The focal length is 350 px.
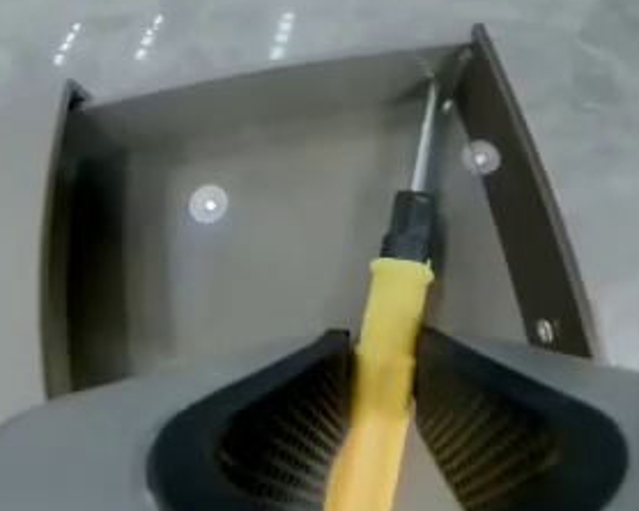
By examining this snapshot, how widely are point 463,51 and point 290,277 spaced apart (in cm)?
10.7

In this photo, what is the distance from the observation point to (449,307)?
0.12 meters

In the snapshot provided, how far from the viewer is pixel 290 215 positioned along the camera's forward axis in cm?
12.9

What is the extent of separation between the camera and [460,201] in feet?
0.41

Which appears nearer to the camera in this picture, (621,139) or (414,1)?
(621,139)

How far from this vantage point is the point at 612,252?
0.375 feet

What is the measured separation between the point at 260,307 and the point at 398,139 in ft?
0.27

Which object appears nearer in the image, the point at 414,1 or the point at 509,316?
the point at 509,316

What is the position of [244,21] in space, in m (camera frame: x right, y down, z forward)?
(-0.044, -0.119, 0.155)

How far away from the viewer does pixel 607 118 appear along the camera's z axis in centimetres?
11.9

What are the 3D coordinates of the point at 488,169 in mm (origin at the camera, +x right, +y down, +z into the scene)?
(64, -31, 119)

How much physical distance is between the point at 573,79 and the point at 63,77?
0.28m

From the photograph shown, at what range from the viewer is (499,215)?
118mm

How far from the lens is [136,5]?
0.17m

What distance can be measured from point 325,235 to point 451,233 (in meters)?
0.05

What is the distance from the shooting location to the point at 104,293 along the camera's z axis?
0.453ft

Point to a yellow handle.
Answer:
(398,270)
